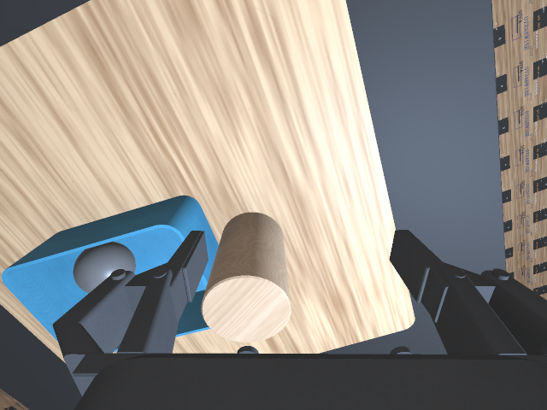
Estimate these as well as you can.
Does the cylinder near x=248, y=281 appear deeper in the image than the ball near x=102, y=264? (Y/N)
N.
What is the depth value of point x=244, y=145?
20.1 cm.
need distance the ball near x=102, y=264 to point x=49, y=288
6.4 cm.
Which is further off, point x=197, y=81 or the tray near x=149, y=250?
The tray near x=149, y=250.
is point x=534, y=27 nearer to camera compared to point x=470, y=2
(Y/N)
N.
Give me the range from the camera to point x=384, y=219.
23.1 cm.
